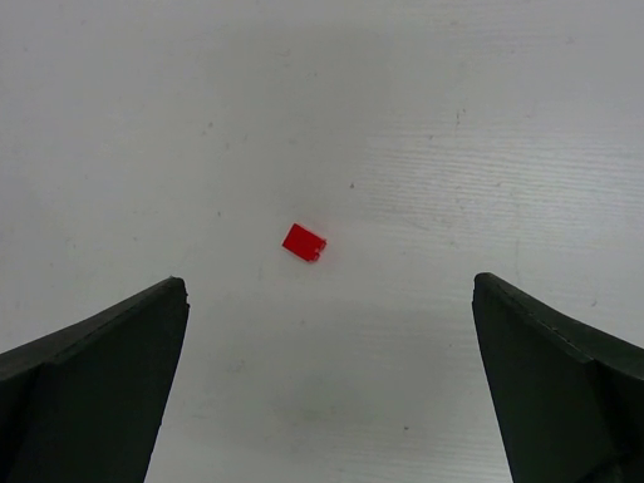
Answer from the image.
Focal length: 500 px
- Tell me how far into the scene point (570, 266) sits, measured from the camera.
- The depth is 27.6 cm.
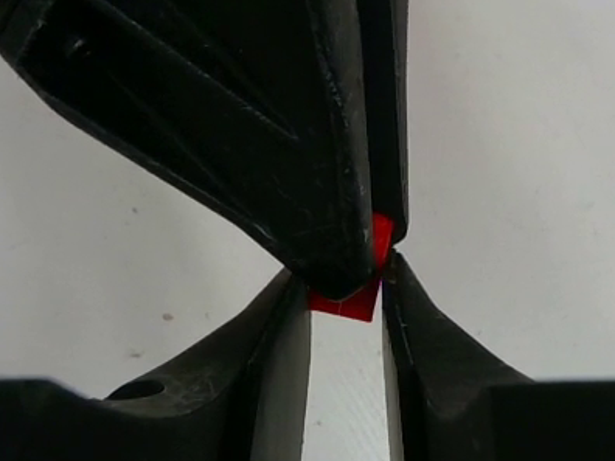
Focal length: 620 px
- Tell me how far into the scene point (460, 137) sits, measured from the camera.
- The depth is 41.6 cm.
